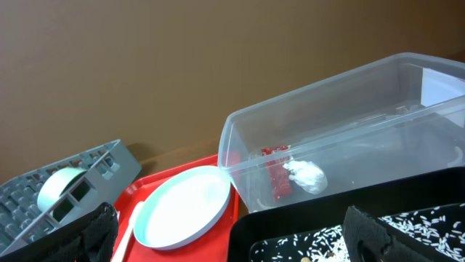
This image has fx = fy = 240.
Sideways distance, fingertips to the red tray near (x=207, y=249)?
a) right 0.03 metres b) left 0.03 metres
b
Robot self-check: advance 0.1 metres in gripper direction; still short of the red tray?
a) No b) Yes
b
